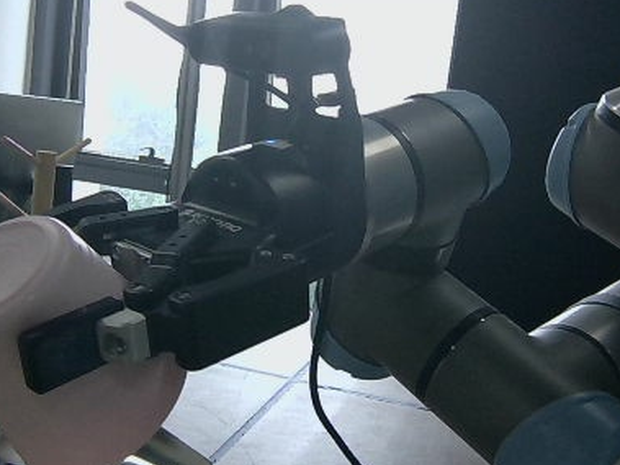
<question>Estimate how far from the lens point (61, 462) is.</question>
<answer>0.292 m</answer>
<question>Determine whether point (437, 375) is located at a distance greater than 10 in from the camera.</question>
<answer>yes</answer>
